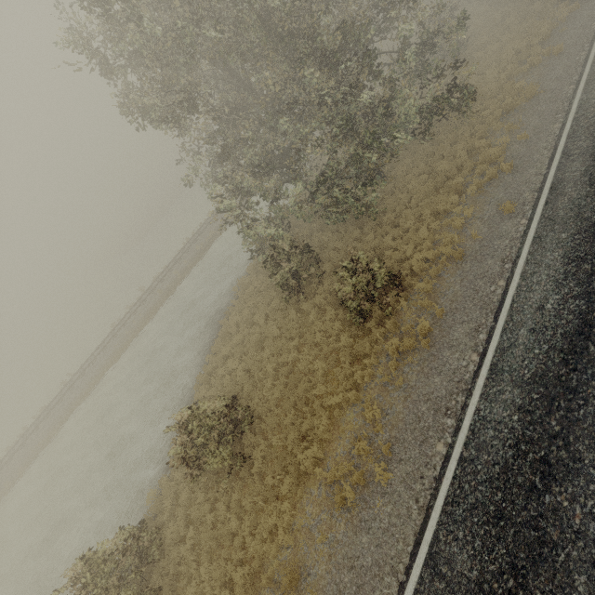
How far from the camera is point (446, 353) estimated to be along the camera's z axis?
32.6 feet

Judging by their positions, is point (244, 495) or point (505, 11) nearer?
point (244, 495)

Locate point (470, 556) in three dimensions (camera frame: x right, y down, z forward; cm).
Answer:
(388, 580, 666)

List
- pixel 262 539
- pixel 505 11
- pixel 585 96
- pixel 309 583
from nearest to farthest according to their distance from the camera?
1. pixel 309 583
2. pixel 262 539
3. pixel 585 96
4. pixel 505 11

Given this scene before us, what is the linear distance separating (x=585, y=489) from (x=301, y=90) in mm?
16275

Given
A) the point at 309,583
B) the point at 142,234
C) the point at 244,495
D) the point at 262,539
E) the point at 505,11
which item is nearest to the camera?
the point at 309,583

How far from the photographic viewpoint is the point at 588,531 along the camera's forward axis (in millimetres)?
5898

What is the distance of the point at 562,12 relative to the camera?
17.7m

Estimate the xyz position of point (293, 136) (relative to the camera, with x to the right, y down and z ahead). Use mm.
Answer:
(-223, -8582, 15828)

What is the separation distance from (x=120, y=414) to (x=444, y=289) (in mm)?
22635

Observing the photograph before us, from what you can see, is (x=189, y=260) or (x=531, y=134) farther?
(x=189, y=260)

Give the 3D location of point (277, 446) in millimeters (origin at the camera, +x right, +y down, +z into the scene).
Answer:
(-794, 5925, 11812)

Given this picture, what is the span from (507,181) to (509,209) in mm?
2066

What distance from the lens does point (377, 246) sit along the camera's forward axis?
15.4m

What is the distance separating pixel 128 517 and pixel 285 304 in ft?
42.4

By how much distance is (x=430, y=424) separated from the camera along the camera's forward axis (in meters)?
8.94

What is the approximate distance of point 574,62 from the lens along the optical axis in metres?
15.1

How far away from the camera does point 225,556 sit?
1017cm

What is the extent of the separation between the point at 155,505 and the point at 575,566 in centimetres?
1452

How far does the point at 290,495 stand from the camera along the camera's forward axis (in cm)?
1023

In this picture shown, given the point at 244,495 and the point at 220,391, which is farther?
the point at 220,391

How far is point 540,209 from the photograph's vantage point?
10977mm

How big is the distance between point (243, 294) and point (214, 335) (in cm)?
341
